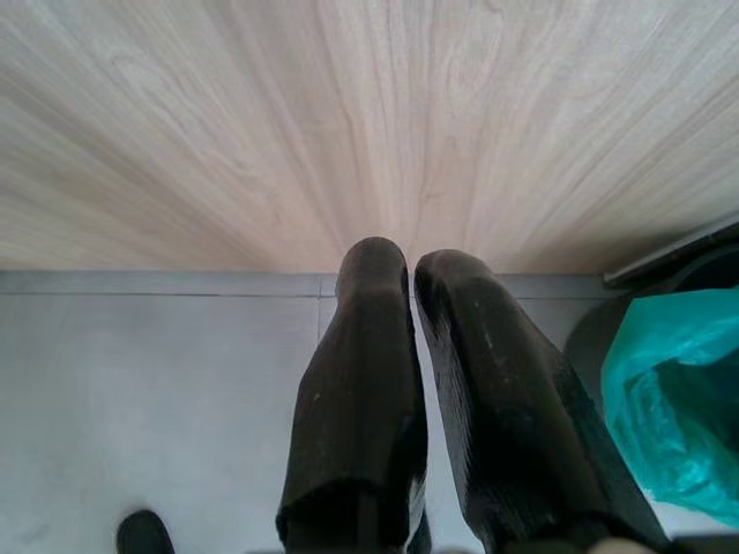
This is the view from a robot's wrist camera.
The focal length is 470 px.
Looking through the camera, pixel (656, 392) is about 378 millimeters away.
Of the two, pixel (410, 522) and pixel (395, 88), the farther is pixel (395, 88).
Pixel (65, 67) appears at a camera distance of 217 millimeters.
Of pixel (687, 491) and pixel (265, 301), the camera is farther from pixel (265, 301).
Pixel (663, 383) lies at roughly 385 millimeters from the camera.
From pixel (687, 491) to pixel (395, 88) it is 388 millimeters.
